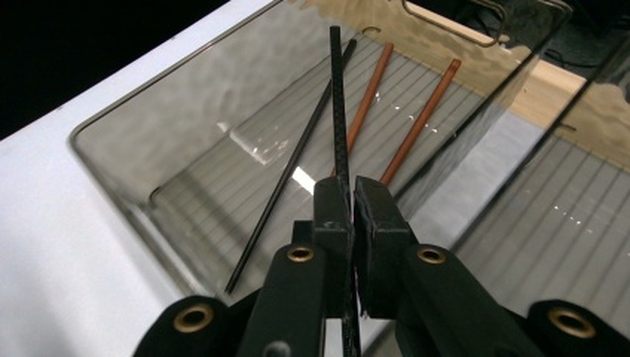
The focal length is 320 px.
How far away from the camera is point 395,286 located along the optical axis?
0.244ft

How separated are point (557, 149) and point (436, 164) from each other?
0.135 meters

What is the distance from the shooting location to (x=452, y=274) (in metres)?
0.062

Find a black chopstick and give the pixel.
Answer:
(338, 95)

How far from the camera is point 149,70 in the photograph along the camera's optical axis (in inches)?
12.28

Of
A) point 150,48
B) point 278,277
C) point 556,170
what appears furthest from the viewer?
point 150,48

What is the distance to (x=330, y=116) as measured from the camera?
0.259 m

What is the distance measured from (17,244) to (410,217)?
27.8 centimetres

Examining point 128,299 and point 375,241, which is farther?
point 128,299

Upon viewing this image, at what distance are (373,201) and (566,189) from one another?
196mm

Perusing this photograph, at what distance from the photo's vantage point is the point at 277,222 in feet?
0.720

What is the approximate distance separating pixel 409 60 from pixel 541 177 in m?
0.141

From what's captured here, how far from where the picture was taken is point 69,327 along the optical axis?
0.649ft

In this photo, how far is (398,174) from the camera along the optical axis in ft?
0.751

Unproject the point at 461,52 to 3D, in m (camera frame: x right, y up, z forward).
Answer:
(0.118, 0.101, 0.259)

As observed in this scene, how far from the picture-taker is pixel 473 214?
8.21 inches

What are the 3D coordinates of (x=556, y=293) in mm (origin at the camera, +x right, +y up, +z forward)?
(136, -65, 181)

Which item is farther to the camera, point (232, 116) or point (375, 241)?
point (232, 116)
